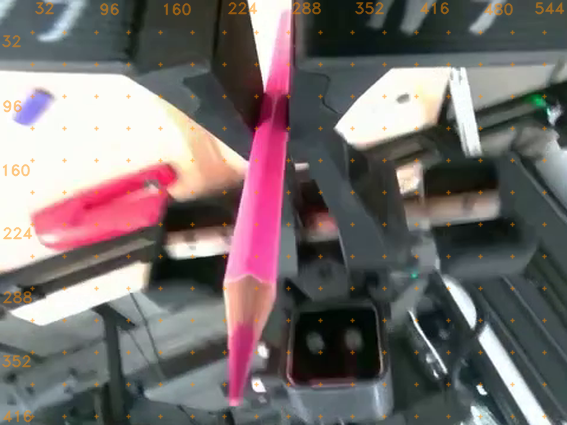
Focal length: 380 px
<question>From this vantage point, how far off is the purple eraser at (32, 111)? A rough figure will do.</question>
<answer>15 inches</answer>
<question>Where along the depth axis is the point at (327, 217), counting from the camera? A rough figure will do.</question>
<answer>7 inches</answer>
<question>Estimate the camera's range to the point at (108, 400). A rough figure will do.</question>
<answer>128 inches</answer>
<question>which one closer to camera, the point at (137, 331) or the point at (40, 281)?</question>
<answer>The point at (40, 281)</answer>
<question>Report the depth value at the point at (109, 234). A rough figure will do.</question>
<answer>19 inches</answer>
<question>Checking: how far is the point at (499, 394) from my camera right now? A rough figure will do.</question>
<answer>115 inches</answer>
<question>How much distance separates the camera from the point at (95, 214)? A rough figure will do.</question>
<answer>19 inches</answer>
